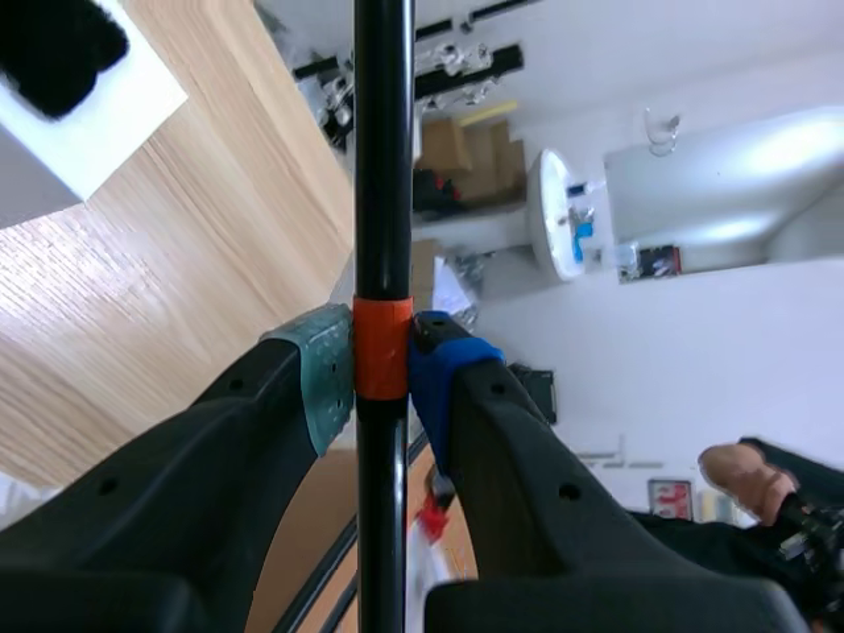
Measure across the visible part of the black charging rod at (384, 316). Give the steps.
Physical size ≈ 1.2 cm
Opposite edges: (352, 316), (410, 316)
Apparent size = 410 - 352 = 58 px
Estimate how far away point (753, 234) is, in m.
2.101
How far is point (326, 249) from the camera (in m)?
0.588
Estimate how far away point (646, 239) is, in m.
2.251
